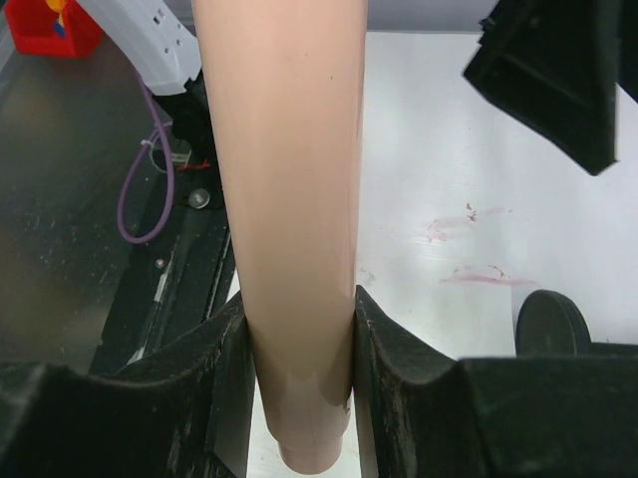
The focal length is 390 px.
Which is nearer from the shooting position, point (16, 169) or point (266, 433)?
point (266, 433)

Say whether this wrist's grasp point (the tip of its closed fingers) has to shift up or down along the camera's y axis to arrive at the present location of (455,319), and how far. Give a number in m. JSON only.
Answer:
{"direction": "down", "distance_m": 0.068}

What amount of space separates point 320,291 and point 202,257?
0.438m

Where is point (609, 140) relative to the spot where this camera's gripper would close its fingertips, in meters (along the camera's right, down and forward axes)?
(0.143, -0.067, 0.035)

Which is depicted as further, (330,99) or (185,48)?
(185,48)

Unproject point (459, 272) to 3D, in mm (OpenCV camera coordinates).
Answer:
(161, 37, 459)

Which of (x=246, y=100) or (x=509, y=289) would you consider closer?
(x=246, y=100)

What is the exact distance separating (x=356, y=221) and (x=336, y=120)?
2.8 cm

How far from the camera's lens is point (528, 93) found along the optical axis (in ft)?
0.642

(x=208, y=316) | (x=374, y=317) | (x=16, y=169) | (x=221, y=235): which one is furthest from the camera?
(x=16, y=169)

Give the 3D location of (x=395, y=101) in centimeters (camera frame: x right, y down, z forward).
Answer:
(10.6, -20.3, 56.5)

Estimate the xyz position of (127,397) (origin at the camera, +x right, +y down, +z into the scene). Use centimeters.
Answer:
(-2.2, 1.8, 4.4)

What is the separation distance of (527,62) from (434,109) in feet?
1.257

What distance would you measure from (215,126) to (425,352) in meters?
0.065

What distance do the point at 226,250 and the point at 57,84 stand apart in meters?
0.461

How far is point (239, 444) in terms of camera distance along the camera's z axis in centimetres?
10.0

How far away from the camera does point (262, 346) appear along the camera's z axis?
0.361 feet

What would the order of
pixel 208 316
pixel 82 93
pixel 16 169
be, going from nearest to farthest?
pixel 208 316, pixel 16 169, pixel 82 93

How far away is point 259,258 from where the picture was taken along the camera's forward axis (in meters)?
0.092

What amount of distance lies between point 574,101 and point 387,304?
1.010ft

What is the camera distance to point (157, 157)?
577 millimetres

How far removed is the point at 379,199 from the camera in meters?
0.508

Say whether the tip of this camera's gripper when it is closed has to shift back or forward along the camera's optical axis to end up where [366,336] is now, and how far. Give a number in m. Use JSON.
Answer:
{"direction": "back", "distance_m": 0.054}

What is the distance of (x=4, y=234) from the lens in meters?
0.560

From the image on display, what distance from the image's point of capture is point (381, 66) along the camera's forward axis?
59.3 cm

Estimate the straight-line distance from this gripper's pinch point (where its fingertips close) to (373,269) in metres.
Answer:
0.331

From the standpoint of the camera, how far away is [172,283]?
1.632 ft
